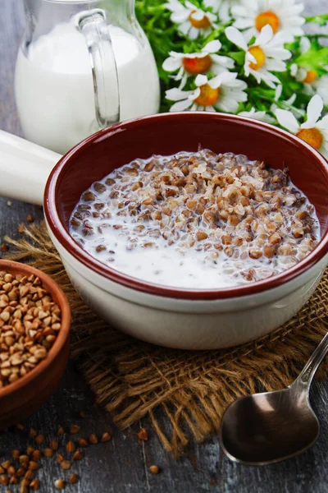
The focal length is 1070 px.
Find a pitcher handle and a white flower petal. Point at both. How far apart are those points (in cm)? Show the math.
Pitcher handle: at (101, 65), depth ≈ 64.3 cm
White flower petal: at (313, 111), depth ≈ 67.6 cm
Gap across the image ≈ 13.5 cm
Depth gap = 67.6 − 64.3 = 3.3 cm
Distance = √(gap across the image² + depth gap²) = √(13.5² + 3.3²) = 13.9 cm
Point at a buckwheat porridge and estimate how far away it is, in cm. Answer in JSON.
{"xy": [196, 220], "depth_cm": 60.5}
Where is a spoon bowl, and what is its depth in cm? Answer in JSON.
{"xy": [268, 427], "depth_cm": 54.6}
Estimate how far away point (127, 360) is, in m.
0.589
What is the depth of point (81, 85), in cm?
67.3
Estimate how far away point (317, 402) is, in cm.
57.3
